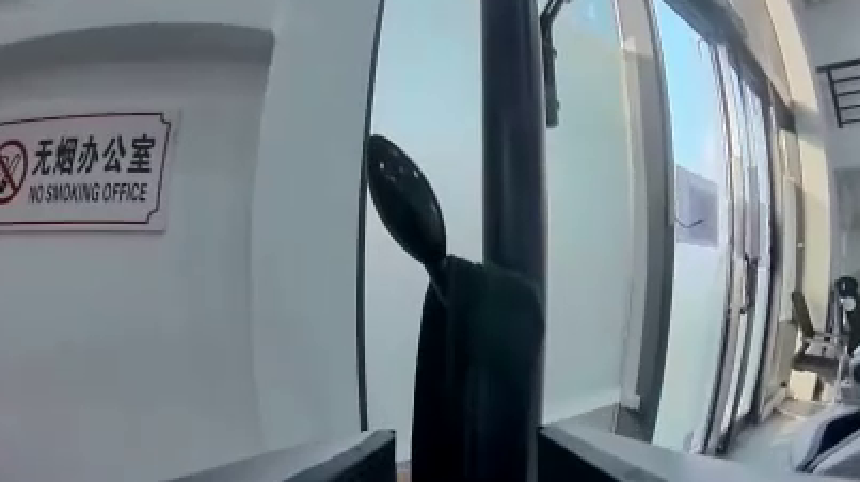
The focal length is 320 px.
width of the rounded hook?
0.018 m
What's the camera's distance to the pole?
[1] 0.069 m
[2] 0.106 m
2
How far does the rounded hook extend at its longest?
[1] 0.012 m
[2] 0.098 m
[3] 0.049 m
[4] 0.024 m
3
